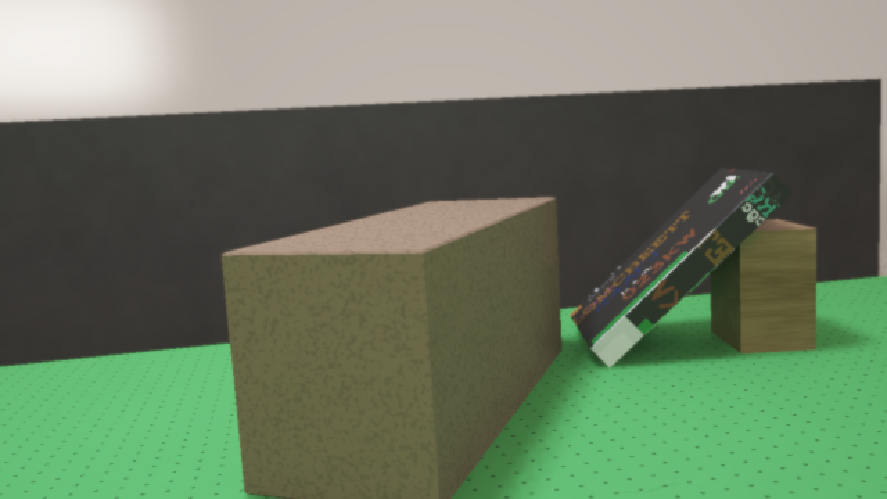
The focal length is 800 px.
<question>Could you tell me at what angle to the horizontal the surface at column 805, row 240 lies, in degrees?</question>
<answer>90</answer>
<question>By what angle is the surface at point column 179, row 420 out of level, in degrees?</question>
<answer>0</answer>
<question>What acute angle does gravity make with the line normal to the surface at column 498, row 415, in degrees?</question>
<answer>90</answer>
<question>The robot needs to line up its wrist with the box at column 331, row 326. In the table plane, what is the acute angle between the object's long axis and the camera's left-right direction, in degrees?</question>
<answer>71</answer>
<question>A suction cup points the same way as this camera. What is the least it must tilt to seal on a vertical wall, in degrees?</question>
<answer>7</answer>
